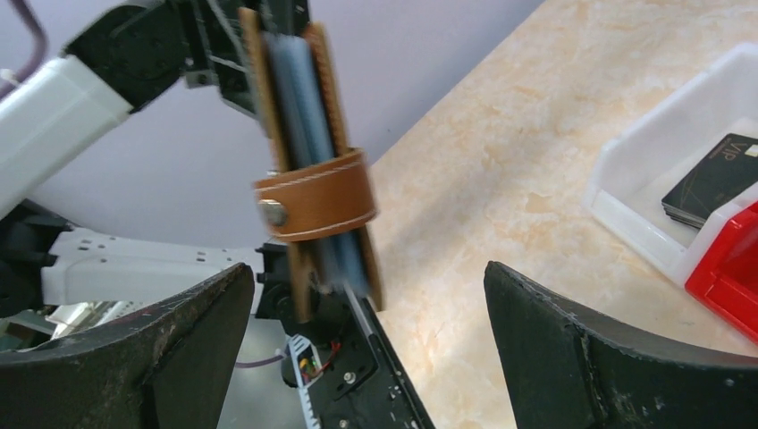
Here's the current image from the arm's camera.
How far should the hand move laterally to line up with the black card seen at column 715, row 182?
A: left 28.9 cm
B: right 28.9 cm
B
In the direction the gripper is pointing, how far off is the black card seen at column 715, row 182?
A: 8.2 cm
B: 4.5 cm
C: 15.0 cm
C
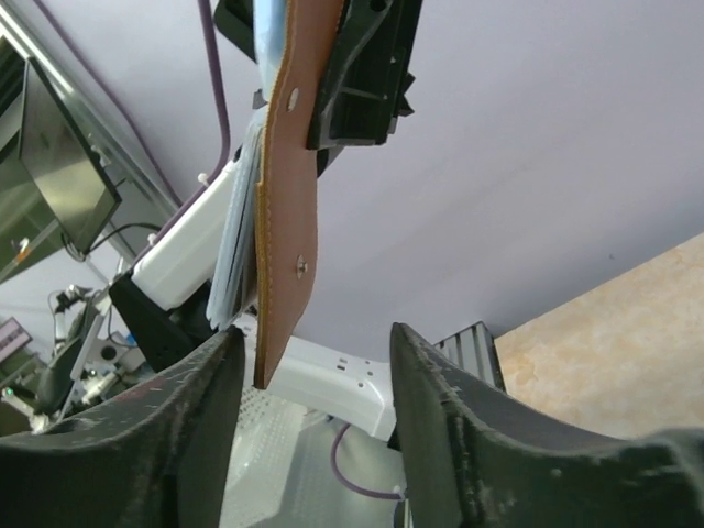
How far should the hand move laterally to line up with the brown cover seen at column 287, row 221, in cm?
Left 0.9 cm
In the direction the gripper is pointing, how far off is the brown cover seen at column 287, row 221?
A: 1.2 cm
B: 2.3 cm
B
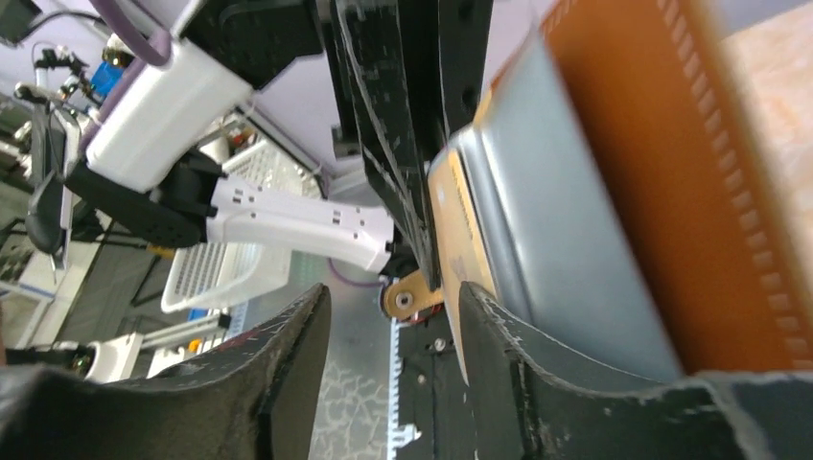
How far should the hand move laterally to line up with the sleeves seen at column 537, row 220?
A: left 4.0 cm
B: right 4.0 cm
B
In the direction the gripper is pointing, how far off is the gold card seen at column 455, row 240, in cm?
1.9 cm
